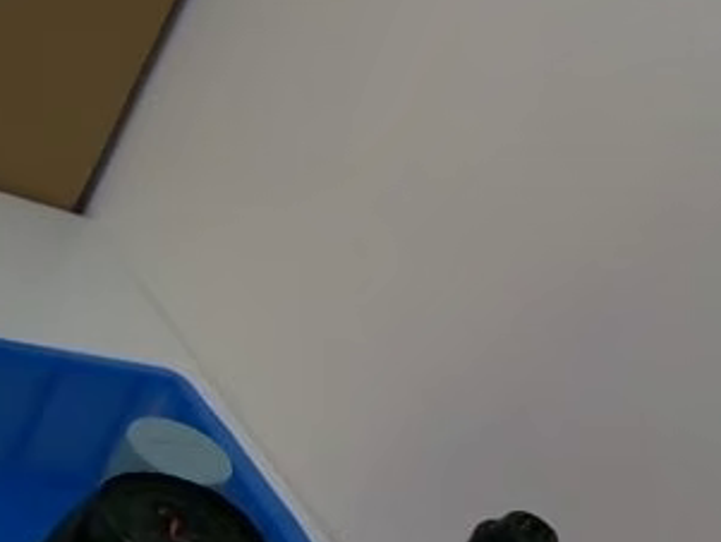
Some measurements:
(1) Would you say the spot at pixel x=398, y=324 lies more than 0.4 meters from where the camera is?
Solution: yes
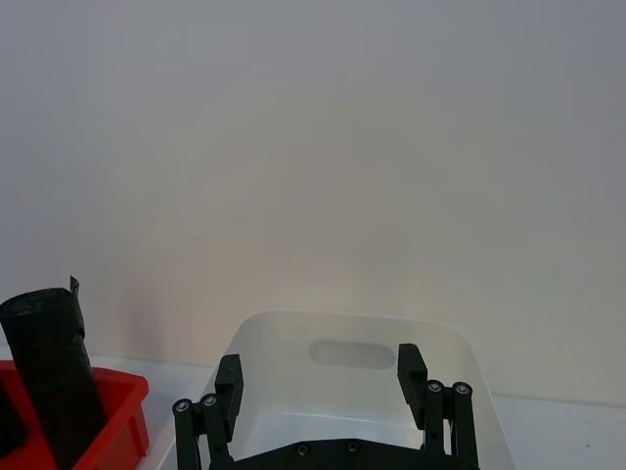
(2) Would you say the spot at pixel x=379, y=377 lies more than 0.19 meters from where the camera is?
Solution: yes
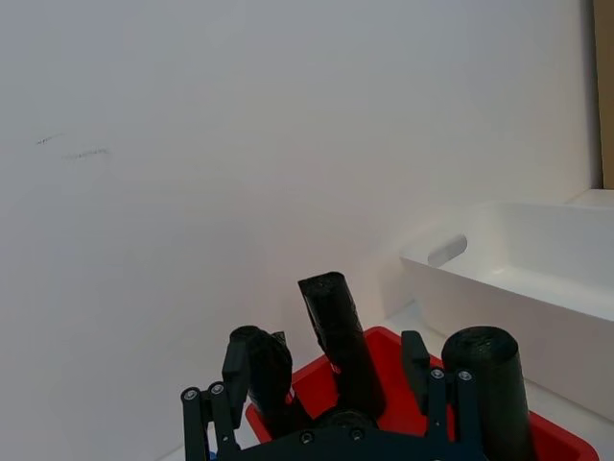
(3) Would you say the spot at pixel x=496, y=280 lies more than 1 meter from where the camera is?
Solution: no
